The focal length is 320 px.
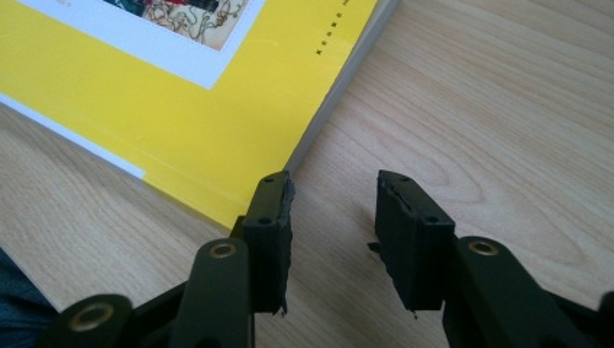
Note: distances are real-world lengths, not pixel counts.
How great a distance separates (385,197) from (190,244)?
69mm

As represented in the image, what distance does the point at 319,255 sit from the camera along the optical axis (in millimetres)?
108

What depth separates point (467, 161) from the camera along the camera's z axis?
0.402 feet

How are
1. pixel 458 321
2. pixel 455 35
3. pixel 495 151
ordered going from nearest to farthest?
pixel 458 321 < pixel 495 151 < pixel 455 35

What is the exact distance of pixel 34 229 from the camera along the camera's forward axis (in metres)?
0.11

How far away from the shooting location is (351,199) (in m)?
0.12

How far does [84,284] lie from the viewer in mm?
104

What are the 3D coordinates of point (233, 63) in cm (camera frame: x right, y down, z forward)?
(-2.7, -4.1, 11.5)

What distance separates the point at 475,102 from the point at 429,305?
0.10 metres

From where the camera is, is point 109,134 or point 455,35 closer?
point 109,134

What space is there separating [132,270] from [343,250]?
2.83 inches

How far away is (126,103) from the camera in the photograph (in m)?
0.11

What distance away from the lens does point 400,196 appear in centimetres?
7.9

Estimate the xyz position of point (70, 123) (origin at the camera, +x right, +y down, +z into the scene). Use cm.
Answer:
(-8.4, -1.8, 11.1)

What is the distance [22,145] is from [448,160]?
170 mm

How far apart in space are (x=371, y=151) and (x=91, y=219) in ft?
0.35

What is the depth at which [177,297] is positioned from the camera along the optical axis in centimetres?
6.1

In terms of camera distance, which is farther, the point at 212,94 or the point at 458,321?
the point at 212,94

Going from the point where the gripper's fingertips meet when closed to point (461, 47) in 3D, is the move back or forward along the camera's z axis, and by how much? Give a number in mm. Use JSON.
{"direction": "forward", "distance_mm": 35}

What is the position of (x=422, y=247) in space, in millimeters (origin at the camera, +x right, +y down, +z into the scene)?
(25, 16, 69)

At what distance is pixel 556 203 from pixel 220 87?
5.08 inches

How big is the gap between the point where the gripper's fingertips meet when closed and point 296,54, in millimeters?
52

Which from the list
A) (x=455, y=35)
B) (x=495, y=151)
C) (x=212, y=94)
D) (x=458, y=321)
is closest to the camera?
(x=458, y=321)

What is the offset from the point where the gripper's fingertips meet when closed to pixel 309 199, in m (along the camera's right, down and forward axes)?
(-0.008, 0.003, 0.004)

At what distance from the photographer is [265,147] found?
9.1 cm

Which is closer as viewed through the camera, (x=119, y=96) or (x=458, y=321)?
(x=458, y=321)

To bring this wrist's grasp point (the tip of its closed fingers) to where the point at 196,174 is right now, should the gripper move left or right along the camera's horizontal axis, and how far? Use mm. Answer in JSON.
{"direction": "left", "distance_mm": 40}
